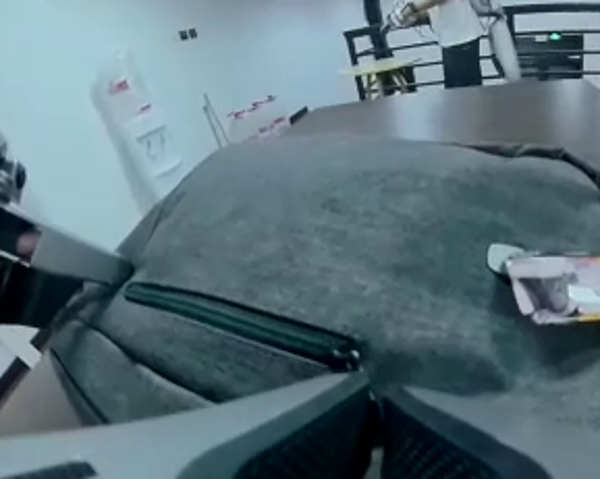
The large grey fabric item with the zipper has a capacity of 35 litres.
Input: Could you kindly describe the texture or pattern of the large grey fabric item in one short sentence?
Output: The grey fabric has a soft, mottled look with lighter and darker patches.
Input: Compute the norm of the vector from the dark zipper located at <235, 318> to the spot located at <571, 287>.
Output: around 16.3 centimeters
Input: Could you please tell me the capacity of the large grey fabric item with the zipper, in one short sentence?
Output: Its capacity is 35 litres.
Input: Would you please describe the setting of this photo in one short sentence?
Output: It is an indoor room with pale walls, a brown table and a dark railing in the background.
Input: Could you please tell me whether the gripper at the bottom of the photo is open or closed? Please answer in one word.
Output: Closed
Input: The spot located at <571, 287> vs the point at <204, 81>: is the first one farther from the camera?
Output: nope
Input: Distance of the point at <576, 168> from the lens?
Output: around 17.0 centimeters
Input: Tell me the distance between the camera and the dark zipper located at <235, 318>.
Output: around 14.6 centimeters
